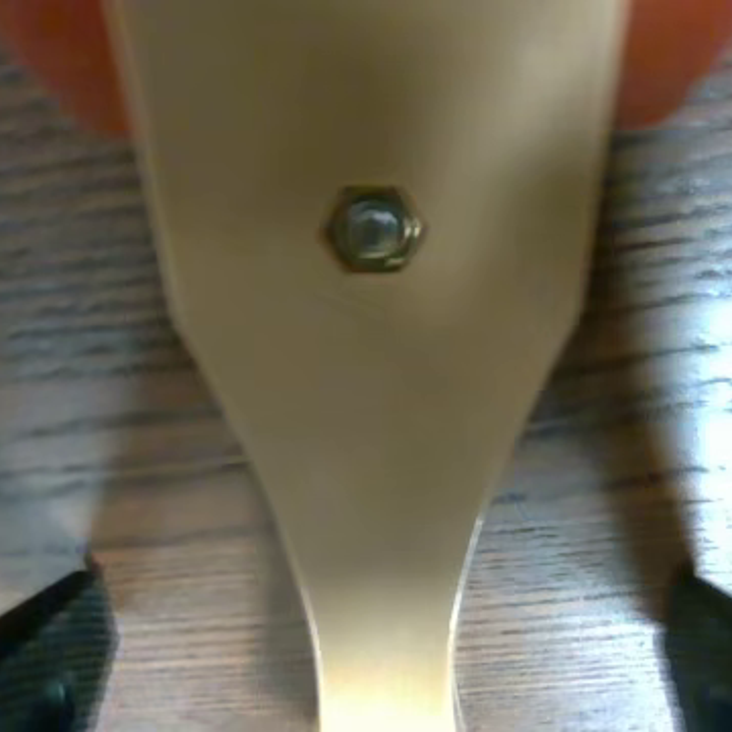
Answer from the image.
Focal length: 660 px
### how much the gripper must go left-right, up-down and front-back for touching the small hex bolt at (x=373, y=230), in millimeters?
left 0, up 59, back 21

### Sideways move to line up with the wooden handle at (x=318, y=104), please. (in millimeters)
left 4

